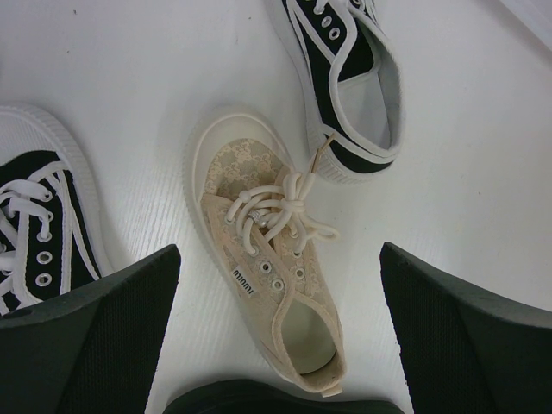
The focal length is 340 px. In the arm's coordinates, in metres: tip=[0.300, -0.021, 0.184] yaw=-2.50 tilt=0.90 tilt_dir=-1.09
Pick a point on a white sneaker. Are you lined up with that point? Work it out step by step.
White sneaker: pixel (246, 193)
Where the gripper would land if lowered vertically: (249, 234)
Gap right in the image ≈ -0.002 m
Gap up in the image ≈ 0.031 m
Image right, in the arm's axes = (cos(yaw), sin(yaw)) = (cos(-2.50), sin(-2.50)) = (-0.801, -0.598)
Image up, in the arm's axes = (-sin(yaw), cos(yaw)) = (0.598, -0.801)
Move = gap right · image right + gap up · image up = -0.002 · (-0.801, -0.598) + 0.031 · (0.598, -0.801) = (0.020, -0.024) m
Target = tip + move = (0.300, -0.021) + (0.020, -0.024) = (0.320, -0.045) m
Length of the move = √(0.020² + (-0.024)²) = 0.031 m
Lined up (within 0.02 m)? 0.031 ≥ 0.02, so no
